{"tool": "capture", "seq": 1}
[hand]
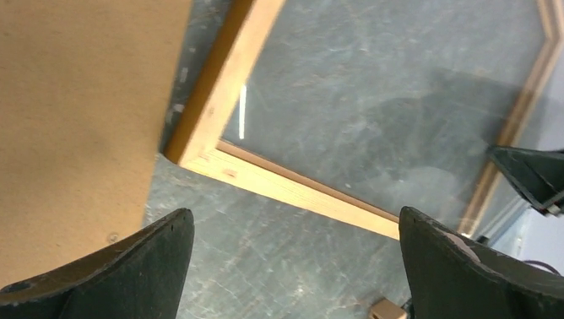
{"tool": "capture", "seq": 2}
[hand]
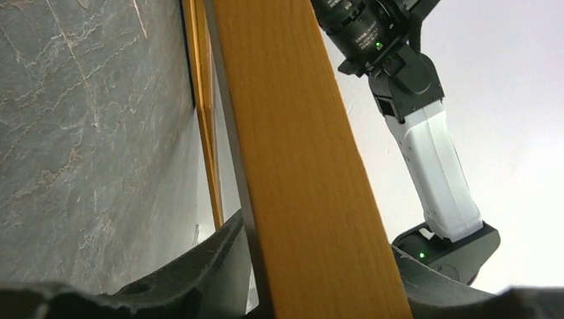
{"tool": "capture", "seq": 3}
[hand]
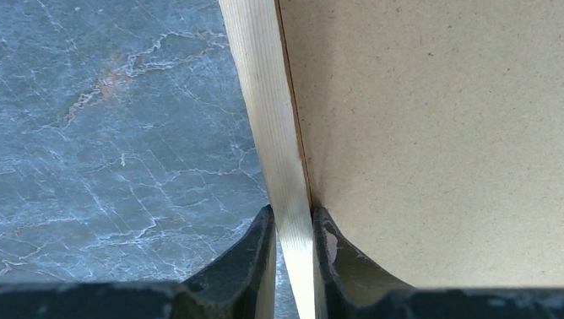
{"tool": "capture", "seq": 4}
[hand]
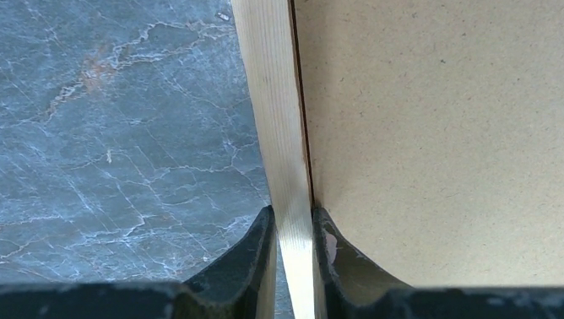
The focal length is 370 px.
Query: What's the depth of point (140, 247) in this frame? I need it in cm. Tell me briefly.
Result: The camera's distance to point (140, 247) comes out to 19.0 centimetres.
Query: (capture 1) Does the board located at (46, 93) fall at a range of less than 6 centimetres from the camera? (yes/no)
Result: no
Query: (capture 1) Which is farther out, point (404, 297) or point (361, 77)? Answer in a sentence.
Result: Of point (404, 297) and point (361, 77), the more remote from the camera is point (404, 297).
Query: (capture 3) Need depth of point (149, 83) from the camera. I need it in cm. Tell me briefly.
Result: The depth of point (149, 83) is 13.9 centimetres.
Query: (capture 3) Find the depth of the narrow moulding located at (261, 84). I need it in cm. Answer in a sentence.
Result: The camera depth at the narrow moulding located at (261, 84) is 12.3 centimetres.
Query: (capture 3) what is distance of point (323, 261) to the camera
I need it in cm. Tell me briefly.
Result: Point (323, 261) sits 9.1 centimetres from the camera.
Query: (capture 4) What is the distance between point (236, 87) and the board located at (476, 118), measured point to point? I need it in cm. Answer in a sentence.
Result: The straight-line distance between point (236, 87) and the board located at (476, 118) is 8.8 centimetres.
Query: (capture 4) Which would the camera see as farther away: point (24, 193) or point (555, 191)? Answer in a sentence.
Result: Checking point (24, 193) against point (555, 191), the farther from the camera turns out to be point (24, 193).
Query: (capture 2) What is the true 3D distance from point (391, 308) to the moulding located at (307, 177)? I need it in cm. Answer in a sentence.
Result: As the crow flies, point (391, 308) to the moulding located at (307, 177) is 2.7 centimetres.
